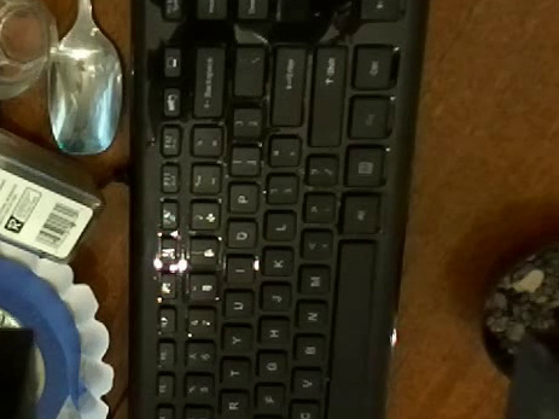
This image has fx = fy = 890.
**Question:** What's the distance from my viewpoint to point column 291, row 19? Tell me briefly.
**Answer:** 16.7 inches from the camera.

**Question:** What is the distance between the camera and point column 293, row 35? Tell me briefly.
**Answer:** The camera is 16.8 inches from point column 293, row 35.

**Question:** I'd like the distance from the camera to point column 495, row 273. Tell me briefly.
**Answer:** 18.9 inches, roughly.

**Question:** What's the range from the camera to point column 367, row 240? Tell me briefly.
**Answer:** Depth: 18.0 inches.

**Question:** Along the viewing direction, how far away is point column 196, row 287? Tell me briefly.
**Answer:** 17.7 inches, roughly.

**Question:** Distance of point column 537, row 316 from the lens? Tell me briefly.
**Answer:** Depth: 18.8 inches.

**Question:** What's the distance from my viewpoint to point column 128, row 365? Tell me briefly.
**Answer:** 18.4 inches.

